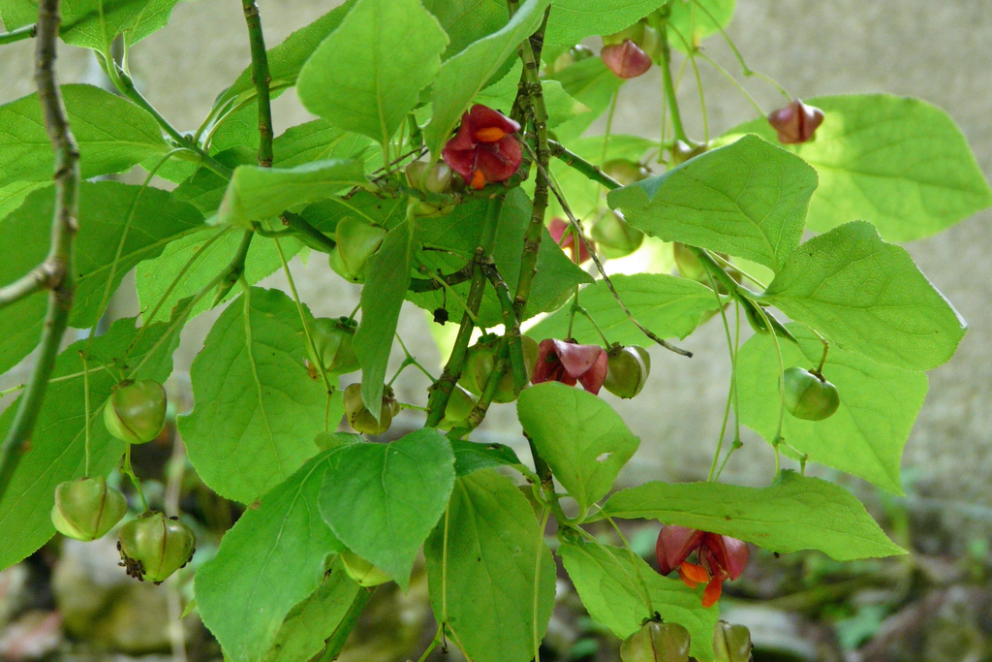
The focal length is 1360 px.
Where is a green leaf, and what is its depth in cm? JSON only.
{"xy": [763, 515], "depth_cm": 30.3}
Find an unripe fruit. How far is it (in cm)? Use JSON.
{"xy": [86, 508], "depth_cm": 31.4}
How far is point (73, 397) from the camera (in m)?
0.339
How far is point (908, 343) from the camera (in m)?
0.313
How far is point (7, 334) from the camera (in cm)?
31.5
